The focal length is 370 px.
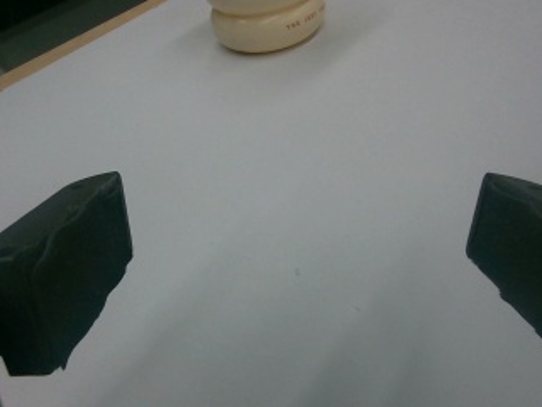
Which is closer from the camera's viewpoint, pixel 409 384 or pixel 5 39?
pixel 409 384

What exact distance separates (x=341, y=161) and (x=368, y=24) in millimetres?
179

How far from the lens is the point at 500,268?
3.25 inches

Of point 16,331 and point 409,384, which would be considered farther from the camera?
point 409,384

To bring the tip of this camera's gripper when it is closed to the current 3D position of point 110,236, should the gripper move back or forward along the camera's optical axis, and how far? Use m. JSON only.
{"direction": "back", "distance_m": 0.024}

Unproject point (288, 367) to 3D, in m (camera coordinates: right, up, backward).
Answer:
(0.007, -0.065, -0.146)

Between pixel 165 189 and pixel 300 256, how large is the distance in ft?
0.325

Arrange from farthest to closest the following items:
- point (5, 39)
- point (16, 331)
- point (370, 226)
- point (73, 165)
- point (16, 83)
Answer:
point (5, 39), point (16, 83), point (73, 165), point (370, 226), point (16, 331)

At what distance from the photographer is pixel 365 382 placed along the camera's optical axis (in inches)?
5.40

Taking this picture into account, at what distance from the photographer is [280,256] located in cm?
18.0

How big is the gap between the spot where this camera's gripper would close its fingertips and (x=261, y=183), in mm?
109

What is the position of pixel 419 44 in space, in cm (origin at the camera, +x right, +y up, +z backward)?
(11.7, 12.5, -28.8)

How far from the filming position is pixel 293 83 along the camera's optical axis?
282 mm

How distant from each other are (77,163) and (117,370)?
161mm

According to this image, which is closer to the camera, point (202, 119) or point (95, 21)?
point (202, 119)

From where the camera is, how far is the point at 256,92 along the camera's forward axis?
282 mm

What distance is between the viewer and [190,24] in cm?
39.4

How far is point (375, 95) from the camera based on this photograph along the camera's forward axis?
0.832 feet

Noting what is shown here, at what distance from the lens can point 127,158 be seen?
254mm

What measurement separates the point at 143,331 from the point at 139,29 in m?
0.361

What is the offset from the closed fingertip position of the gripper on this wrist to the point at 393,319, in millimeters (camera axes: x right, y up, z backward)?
(45, -52, -43)

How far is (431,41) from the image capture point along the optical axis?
0.948 ft

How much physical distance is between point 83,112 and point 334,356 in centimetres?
27.8

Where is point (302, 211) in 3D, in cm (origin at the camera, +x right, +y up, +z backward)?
(1.7, -0.4, -19.7)

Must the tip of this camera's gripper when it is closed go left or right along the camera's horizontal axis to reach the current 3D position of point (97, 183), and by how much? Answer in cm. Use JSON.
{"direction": "left", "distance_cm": 4.5}

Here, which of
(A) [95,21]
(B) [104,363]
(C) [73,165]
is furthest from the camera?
(A) [95,21]

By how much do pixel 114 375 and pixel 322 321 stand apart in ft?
0.299
